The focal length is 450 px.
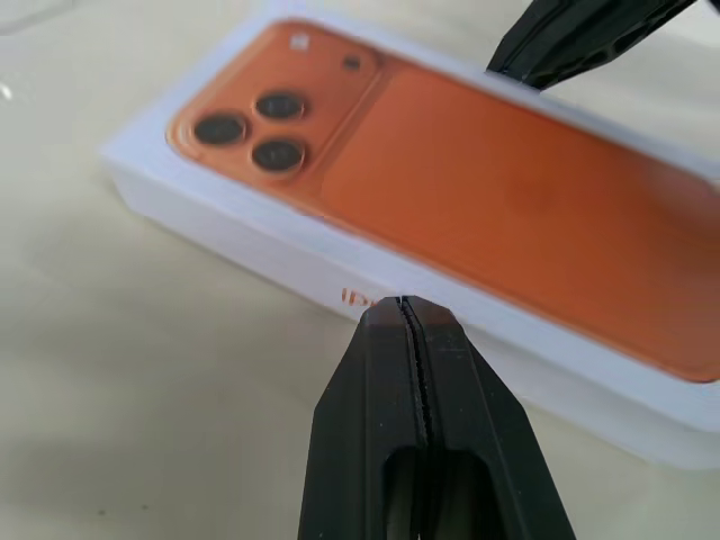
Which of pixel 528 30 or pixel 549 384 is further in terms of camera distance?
pixel 528 30

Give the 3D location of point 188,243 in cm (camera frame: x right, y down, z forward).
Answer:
(-4.8, -0.8, 12.4)

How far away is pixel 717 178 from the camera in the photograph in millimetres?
125

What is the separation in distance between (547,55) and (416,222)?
0.08 metres

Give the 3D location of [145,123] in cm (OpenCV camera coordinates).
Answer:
(-5.7, -3.9, 11.6)

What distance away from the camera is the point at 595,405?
10.0 centimetres

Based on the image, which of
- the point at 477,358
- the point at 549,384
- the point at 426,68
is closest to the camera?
the point at 477,358

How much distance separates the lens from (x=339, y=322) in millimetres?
118

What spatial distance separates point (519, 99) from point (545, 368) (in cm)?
8.7

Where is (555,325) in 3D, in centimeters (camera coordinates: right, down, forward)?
(4.2, 1.2, 9.6)

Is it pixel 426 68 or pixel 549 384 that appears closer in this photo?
pixel 549 384

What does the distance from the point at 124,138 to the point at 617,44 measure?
0.14 metres

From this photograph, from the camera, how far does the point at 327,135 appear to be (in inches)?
4.65

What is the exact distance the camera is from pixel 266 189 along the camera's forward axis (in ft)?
0.35

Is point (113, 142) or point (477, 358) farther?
point (113, 142)

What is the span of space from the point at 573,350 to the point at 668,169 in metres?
0.07

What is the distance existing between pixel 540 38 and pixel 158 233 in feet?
0.42

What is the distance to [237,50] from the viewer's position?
0.13 metres

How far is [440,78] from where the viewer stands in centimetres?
13.7

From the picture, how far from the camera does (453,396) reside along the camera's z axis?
63 millimetres

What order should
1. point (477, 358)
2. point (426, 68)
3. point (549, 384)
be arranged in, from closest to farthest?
point (477, 358) → point (549, 384) → point (426, 68)

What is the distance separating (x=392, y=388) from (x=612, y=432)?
76 mm

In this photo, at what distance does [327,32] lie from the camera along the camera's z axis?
0.462ft
